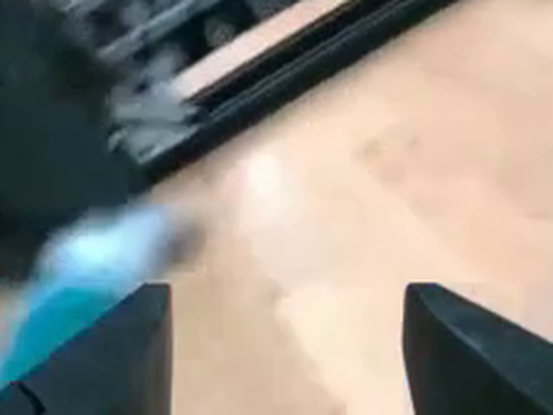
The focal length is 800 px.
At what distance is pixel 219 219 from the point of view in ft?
1.76

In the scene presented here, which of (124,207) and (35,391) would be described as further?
(124,207)

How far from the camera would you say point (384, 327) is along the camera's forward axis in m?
0.39

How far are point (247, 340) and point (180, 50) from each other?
1.89m

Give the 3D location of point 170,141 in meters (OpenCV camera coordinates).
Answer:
(-0.083, -0.052, 0.614)

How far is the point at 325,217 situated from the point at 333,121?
0.358 feet

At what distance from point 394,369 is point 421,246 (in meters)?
0.08

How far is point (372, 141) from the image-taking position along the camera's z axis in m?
0.53

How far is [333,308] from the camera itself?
41.9cm

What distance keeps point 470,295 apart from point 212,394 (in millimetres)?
137

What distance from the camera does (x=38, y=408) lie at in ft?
0.22

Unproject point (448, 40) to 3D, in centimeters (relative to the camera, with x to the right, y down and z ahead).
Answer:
(12.4, -12.2, 58.8)

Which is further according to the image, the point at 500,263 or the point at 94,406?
the point at 500,263

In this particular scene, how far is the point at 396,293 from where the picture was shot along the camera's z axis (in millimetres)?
409

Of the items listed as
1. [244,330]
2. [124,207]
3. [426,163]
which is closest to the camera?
[124,207]

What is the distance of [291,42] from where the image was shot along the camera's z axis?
2.156ft

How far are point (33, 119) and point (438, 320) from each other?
11.6cm

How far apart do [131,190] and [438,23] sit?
1.614 ft

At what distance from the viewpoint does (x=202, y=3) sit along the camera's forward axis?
7.160ft

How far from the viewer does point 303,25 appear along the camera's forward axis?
695 millimetres

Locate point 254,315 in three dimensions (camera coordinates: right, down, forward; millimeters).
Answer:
(-13, 60, 444)

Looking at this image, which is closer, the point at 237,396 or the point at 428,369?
the point at 428,369

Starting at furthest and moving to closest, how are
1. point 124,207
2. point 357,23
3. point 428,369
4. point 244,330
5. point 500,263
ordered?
point 357,23, point 244,330, point 500,263, point 124,207, point 428,369
